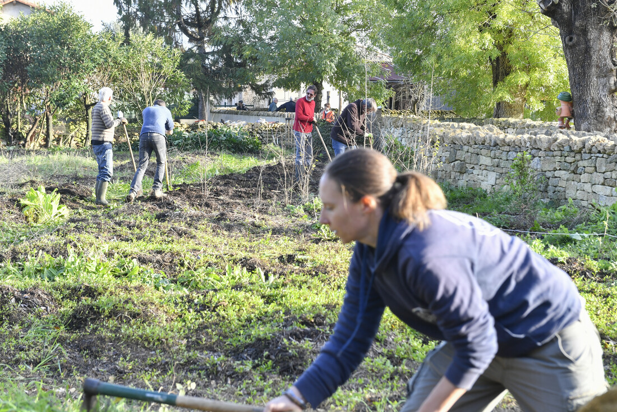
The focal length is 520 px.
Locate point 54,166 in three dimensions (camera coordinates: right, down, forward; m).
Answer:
(-5.94, -0.91, 12.29)

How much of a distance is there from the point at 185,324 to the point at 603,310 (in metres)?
3.40

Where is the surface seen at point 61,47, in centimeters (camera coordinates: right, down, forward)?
(-777, -497, 1653)

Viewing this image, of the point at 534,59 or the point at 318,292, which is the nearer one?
the point at 318,292

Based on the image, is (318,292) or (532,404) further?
(318,292)

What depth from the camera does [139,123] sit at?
1836 centimetres

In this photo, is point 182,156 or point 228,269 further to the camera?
point 182,156

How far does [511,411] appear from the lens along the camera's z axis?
3.02 m

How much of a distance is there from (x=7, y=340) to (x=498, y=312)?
11.9 feet

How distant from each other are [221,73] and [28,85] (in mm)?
10432

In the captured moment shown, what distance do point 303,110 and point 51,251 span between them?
6022mm

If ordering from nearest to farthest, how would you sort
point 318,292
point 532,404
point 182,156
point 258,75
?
point 532,404 → point 318,292 → point 182,156 → point 258,75

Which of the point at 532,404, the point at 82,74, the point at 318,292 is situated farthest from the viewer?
the point at 82,74

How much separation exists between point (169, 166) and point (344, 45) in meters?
12.6

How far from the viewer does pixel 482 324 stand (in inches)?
61.9

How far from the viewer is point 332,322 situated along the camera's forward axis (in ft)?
13.5

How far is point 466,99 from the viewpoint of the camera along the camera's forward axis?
52.8 feet

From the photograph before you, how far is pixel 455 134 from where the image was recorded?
1056cm

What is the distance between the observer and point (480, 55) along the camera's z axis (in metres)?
13.9

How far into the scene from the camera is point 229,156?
14.5m

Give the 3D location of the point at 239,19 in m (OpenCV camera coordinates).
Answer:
(-3.39, -9.17, 25.89)

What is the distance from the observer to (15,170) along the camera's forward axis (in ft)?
36.6

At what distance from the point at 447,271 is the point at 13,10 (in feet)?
136
